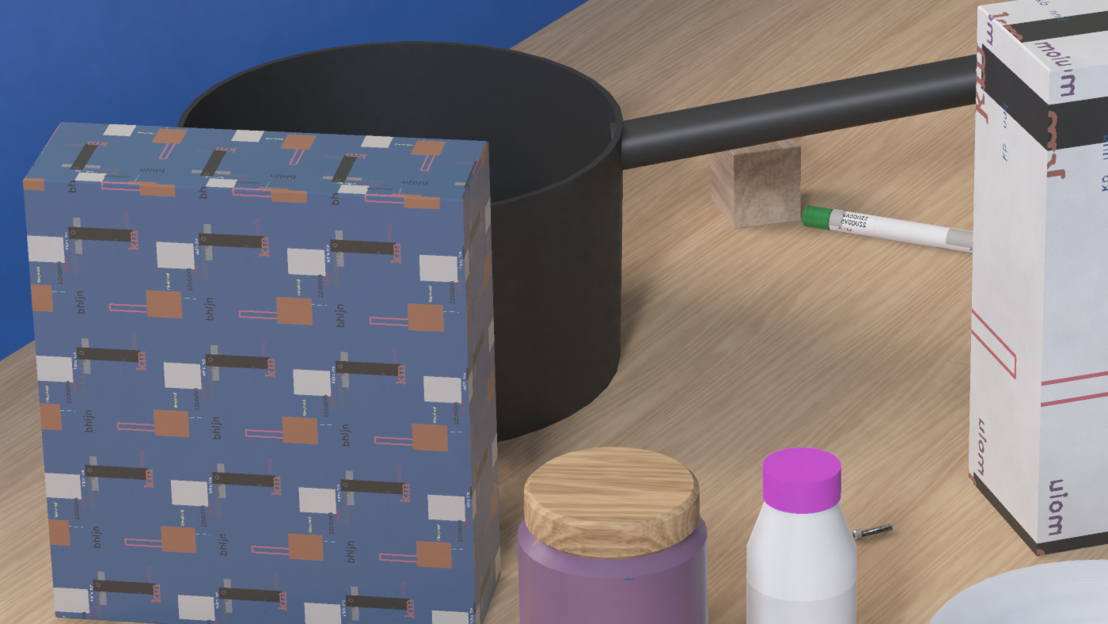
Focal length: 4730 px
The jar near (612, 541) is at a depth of 1.7 m.
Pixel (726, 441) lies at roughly 2.1 m from the camera.
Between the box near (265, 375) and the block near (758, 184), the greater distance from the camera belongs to the block.
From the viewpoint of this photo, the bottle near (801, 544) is 1.8 m away.
